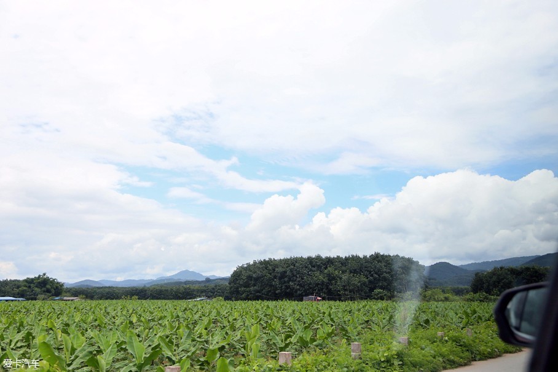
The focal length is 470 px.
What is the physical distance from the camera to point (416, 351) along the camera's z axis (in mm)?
10344

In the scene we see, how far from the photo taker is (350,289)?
5381 centimetres

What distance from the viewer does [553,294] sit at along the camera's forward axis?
3.86 ft

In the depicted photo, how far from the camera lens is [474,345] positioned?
12453mm

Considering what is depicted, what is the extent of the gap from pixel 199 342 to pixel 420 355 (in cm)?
531

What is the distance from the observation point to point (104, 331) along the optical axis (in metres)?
12.0

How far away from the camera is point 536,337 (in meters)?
1.23

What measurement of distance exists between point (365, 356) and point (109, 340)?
537 centimetres

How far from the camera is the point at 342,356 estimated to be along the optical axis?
30.8 ft

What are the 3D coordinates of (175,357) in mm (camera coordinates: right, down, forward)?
(-2204, 3650, 9914)

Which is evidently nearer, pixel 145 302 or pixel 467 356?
pixel 467 356

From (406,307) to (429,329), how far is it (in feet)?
20.0

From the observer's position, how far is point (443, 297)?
101 feet

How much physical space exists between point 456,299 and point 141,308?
20287 mm

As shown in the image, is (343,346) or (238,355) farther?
(238,355)

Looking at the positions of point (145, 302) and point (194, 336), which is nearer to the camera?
point (194, 336)

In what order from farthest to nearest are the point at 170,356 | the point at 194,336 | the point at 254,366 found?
the point at 194,336, the point at 170,356, the point at 254,366

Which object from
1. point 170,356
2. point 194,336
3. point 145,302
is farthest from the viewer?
point 145,302

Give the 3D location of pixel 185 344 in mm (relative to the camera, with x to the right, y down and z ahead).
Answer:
(-2116, 3566, 10516)

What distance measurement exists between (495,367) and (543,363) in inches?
445

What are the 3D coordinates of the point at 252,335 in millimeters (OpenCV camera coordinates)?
(-626, 3497, 10906)

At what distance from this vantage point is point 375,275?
54.4m

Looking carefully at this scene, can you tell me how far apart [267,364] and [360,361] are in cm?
208
